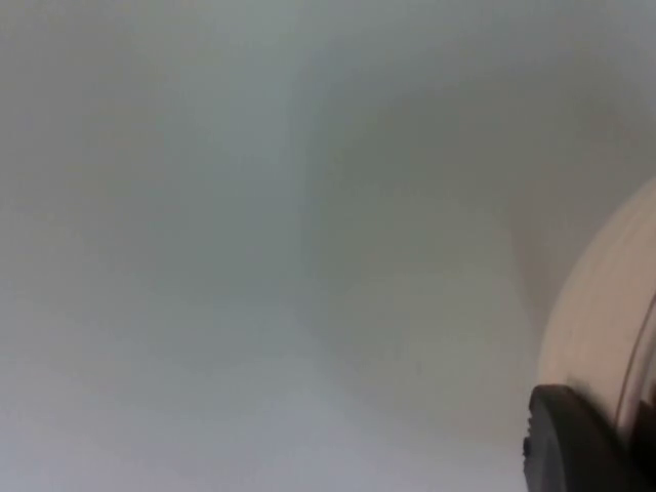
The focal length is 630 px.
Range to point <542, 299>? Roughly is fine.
216 mm
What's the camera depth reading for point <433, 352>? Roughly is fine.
210 mm
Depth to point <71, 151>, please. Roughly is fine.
189 mm
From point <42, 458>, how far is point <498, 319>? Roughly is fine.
150 mm
